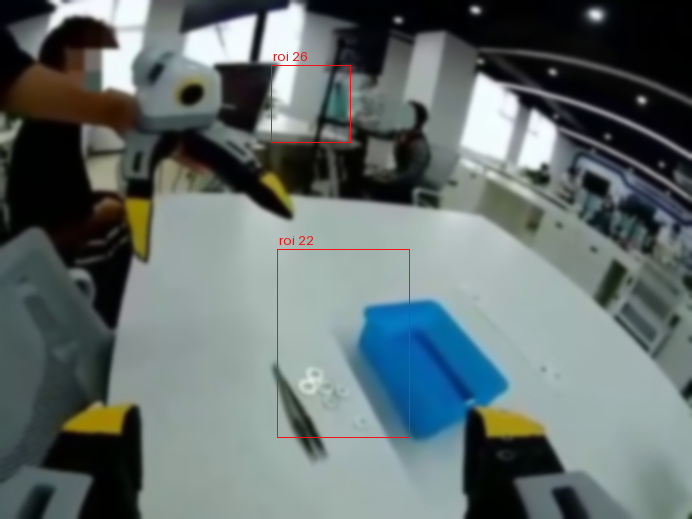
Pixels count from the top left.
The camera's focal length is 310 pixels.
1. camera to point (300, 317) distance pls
Around 0.41 m
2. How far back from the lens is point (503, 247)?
Around 0.92 m
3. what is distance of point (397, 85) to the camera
Around 4.45 m
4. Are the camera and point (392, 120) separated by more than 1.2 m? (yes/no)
Yes
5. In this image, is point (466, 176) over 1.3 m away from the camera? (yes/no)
Yes
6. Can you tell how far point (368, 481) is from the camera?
Around 0.23 m
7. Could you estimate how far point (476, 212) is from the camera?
Around 3.11 m
